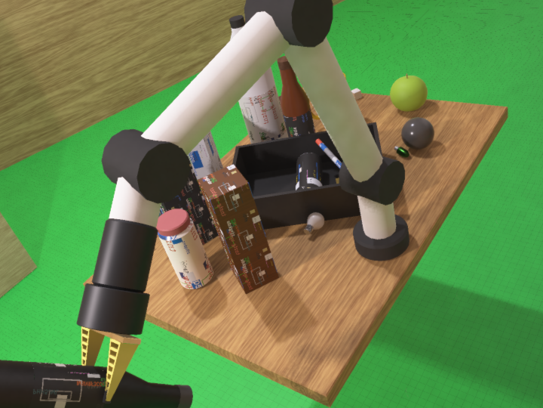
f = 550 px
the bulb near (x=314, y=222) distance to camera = 100.8 cm.
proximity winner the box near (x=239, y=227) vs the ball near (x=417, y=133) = The box.
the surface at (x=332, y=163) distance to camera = 118.2 cm.
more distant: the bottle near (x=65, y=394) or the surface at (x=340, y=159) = The surface at (x=340, y=159).
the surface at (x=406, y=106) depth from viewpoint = 124.8 cm.
